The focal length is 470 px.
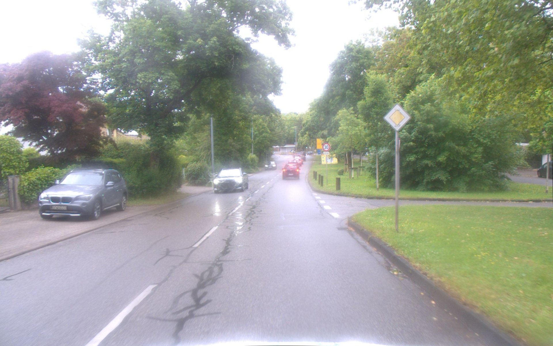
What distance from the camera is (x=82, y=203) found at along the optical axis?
47.7ft

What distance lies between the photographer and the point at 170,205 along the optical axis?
2046 centimetres

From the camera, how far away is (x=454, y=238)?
8.75 metres

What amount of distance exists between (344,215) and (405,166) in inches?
660

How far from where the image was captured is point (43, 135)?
2304cm

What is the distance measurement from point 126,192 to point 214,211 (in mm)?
4106

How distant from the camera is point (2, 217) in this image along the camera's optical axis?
49.5ft

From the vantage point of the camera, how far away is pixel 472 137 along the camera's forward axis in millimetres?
29107

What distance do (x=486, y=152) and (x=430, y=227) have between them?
2089 cm

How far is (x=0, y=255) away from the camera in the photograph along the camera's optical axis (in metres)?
9.01

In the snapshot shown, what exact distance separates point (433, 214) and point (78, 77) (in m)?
16.4

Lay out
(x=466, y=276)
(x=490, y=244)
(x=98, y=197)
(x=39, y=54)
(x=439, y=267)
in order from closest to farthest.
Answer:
(x=466, y=276) < (x=439, y=267) < (x=490, y=244) < (x=98, y=197) < (x=39, y=54)

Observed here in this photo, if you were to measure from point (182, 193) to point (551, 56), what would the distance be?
19.6 metres

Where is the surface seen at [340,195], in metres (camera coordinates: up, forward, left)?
(-1.31, 25.23, -3.21)

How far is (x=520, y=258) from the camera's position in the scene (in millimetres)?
6956

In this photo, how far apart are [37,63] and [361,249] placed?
17.4m

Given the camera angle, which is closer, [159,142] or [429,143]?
[159,142]

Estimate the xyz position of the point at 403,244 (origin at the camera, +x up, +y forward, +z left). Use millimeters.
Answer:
(-1241, 8102, -2136)

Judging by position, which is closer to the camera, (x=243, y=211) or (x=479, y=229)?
(x=479, y=229)

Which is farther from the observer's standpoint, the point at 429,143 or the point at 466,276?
the point at 429,143

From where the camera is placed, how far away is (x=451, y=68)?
15.7 meters

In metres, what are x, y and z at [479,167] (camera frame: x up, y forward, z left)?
(0.15, 28.51, -12.18)

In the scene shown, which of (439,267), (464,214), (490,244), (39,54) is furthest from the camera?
(39,54)
